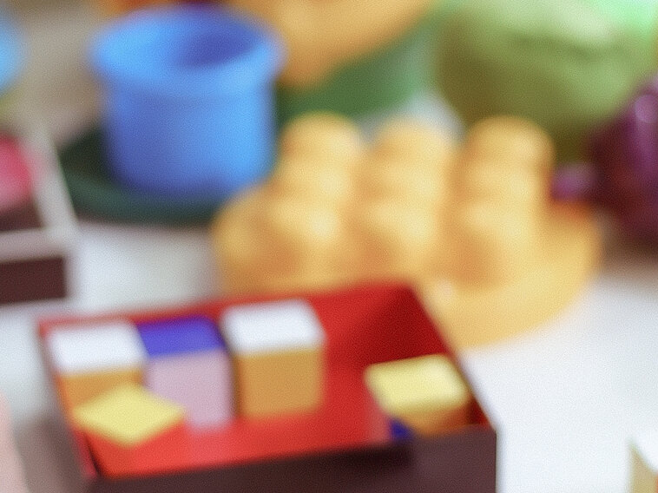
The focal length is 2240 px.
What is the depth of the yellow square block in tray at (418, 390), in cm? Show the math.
Opposite edges: (371, 394), (471, 394)
Physical span ≈ 3.4 cm
Span in the image = 471 - 371 = 100 px
Distance = focal length × physical span / span in the image = 2240 × 3.4 / 100 = 76.2 cm
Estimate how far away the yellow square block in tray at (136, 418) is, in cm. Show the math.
Opposite edges: (74, 412), (185, 417)
Physical span ≈ 3.9 cm
Span in the image = √((185 - 74)² + (417 - 412)²) = 111 px
Distance = focal length × physical span / span in the image = 2240 × 3.9 / 111 = 78.7 cm
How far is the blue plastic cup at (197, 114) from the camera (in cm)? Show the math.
Opposite edges: (185, 4), (185, 198)
Physical span ≈ 8.5 cm
Span in the image = 198 - 4 = 194 px
Distance = focal length × physical span / span in the image = 2240 × 8.5 / 194 = 98.1 cm
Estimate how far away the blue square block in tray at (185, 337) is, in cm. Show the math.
Opposite edges: (141, 341), (219, 330)
Physical span ≈ 2.9 cm
Span in the image = √((219 - 141)² + (341 - 330)²) = 79 px
Distance = focal length × physical span / span in the image = 2240 × 2.9 / 79 = 82.2 cm
